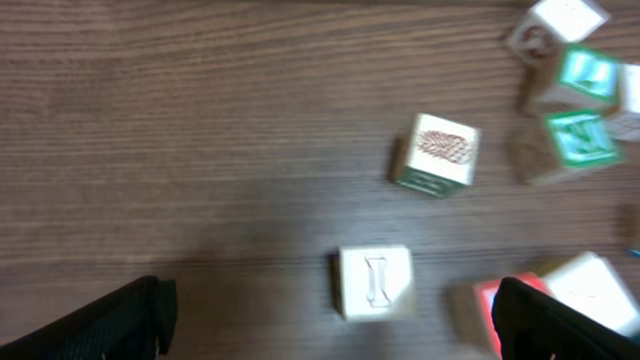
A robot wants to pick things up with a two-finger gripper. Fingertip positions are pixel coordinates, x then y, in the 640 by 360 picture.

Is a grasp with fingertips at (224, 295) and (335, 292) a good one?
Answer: No

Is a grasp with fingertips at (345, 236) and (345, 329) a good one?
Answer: Yes

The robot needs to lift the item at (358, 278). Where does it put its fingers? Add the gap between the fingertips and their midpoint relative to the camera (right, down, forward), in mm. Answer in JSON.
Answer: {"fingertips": [[315, 282], [422, 279]], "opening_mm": 53, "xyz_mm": [24, 49, 158]}

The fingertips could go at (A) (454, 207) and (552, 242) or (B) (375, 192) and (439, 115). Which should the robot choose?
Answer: B

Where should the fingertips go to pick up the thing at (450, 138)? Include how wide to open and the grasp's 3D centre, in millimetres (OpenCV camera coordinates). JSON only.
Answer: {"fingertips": [[378, 149], [473, 176]], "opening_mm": 54, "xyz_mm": [57, -10, 178]}

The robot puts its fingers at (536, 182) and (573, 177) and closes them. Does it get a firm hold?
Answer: No

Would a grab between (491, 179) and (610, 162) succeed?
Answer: Yes

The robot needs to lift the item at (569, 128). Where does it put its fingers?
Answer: [[491, 163], [608, 178]]

